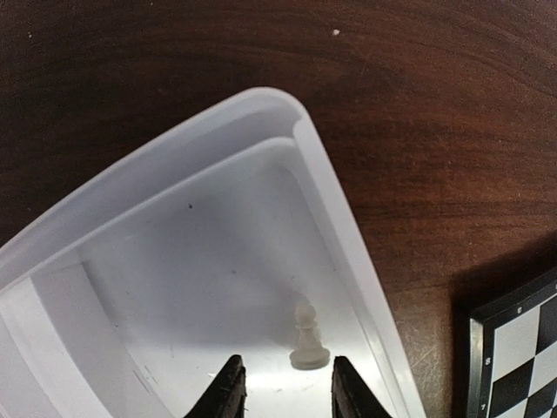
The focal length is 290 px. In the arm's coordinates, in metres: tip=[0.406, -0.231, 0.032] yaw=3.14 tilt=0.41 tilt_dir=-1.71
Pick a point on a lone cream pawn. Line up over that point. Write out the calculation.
Lone cream pawn: at (308, 341)
Spot straight below the gripper: (287, 354)
Offset right in the image: about 0.008 m
Offset up in the image: about 0.002 m
Image right, in the arm's axes = (cos(yaw), sin(yaw)) = (cos(3.14), sin(3.14)) = (-1.000, 0.002)
Image up, in the arm's axes = (-sin(yaw), cos(yaw)) = (-0.002, -1.000)
Move = offset right * image right + offset up * image up = 0.008 * (-1.000, 0.002) + 0.002 * (-0.002, -1.000) = (-0.008, -0.002) m
New position = tip + move = (0.406, -0.231) + (-0.008, -0.002) = (0.398, -0.233) m
Distance to move = sqrt((-0.008)^2 + (-0.002)^2) = 0.008 m
Lined up to begin with (within 0.02 m)? 0.008 < 0.02, so yes
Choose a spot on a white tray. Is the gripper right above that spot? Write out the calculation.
White tray: at (341, 205)
Spot straight below the gripper: (287, 354)
Offset right in the image: about 0.011 m
Offset up in the image: about 0.056 m
Image right, in the arm's axes = (cos(yaw), sin(yaw)) = (cos(3.14), sin(3.14)) = (-1.000, 0.002)
Image up, in the arm's axes = (-sin(yaw), cos(yaw)) = (-0.002, -1.000)
Move = offset right * image right + offset up * image up = 0.011 * (-1.000, 0.002) + 0.056 * (-0.002, -1.000) = (-0.011, -0.056) m
New position = tip + move = (0.406, -0.231) + (-0.011, -0.056) = (0.395, -0.287) m
Distance to move = sqrt((-0.011)^2 + (-0.056)^2) = 0.057 m
Lined up (within 0.02 m)? 0.057 >= 0.02, so no
